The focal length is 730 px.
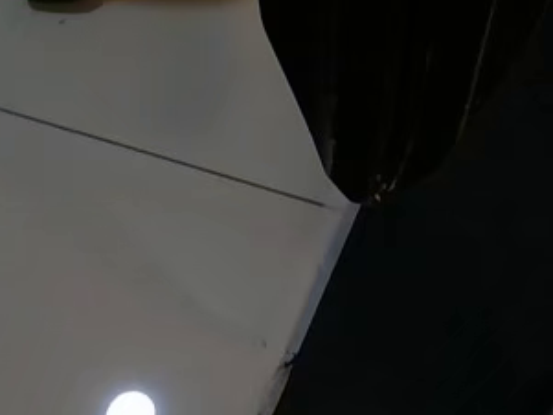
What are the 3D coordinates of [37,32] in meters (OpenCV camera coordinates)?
(-0.262, -0.191, 0.842)

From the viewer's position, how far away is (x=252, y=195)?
693 mm

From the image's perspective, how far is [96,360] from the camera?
655 millimetres

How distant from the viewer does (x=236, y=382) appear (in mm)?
619

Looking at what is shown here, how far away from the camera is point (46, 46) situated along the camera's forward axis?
0.831 meters

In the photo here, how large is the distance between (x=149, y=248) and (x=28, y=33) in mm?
315

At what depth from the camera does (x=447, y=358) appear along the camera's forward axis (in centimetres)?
58.8

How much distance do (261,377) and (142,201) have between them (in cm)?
21.5

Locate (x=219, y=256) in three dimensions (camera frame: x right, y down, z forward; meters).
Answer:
(-0.051, 0.046, 0.672)

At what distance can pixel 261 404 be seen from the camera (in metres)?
0.607

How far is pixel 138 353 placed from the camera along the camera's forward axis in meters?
0.648

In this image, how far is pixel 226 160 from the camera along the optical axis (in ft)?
2.355

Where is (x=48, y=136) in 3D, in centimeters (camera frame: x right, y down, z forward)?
(-23.5, -7.1, 78.0)

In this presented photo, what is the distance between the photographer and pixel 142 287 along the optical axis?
67.4cm
